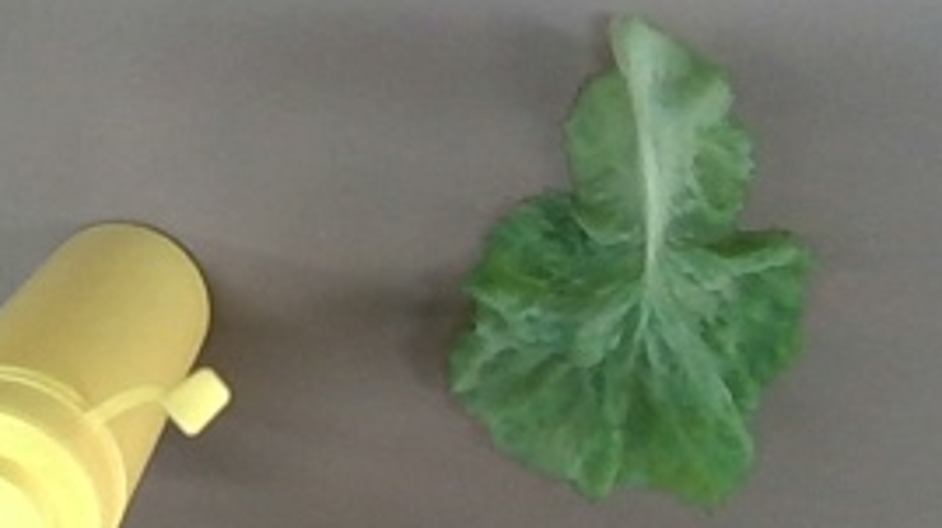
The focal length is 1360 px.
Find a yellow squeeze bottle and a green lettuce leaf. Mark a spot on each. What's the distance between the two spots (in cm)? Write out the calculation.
Yellow squeeze bottle: pixel (1, 480), depth: about 32.7 cm
Green lettuce leaf: pixel (632, 330), depth: about 45.9 cm
Offset in the image plane: about 18.3 cm
Depth offset = 45.9 - 32.7 = 13.2 cm
Total distance = sqrt(offset in the image plane^2 + depth offset^2) = sqrt(18.3^2 + 13.2^2) = 22.6 cm
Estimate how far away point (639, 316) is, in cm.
45.6
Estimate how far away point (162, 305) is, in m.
0.44
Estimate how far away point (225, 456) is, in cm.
50.8
